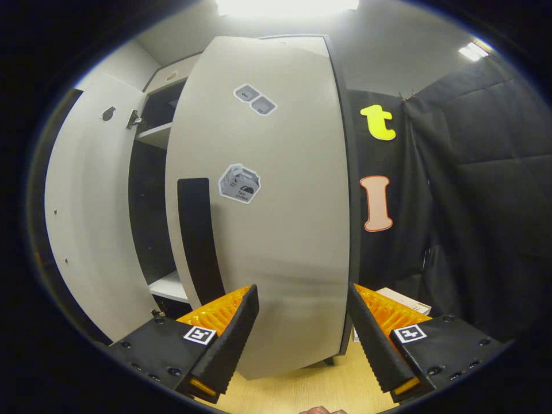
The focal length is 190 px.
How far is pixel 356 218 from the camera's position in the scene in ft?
0.70

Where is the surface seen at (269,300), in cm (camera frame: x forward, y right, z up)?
(22.1, -1.3, -14.5)

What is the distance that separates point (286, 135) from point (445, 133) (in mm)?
827

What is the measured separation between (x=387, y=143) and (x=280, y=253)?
3.010 feet

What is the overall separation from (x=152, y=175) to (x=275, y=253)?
0.47 meters

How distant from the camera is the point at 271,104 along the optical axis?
0.21 m

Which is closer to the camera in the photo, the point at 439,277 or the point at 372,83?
the point at 439,277

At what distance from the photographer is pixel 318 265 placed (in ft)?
0.71

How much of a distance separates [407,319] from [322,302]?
0.17 meters

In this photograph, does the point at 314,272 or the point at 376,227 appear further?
the point at 376,227

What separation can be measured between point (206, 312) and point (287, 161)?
0.19 meters

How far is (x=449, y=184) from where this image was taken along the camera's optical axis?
52.9 centimetres

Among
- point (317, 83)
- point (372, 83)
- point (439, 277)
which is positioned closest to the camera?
point (317, 83)

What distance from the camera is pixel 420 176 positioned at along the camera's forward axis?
712mm

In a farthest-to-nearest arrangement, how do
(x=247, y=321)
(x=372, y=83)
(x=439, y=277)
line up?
(x=372, y=83) > (x=439, y=277) > (x=247, y=321)

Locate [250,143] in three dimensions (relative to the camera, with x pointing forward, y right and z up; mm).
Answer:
(214, -33, 89)

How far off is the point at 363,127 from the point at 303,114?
2.602 ft

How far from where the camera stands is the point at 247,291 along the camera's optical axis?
13.7cm

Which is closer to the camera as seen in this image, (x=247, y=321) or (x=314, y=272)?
(x=247, y=321)

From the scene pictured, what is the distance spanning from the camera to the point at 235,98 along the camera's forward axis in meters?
0.21

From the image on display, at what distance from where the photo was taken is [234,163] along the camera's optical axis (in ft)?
0.70

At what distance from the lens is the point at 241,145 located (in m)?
0.21

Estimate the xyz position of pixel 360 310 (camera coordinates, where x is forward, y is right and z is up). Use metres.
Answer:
(0.095, 0.055, -0.081)
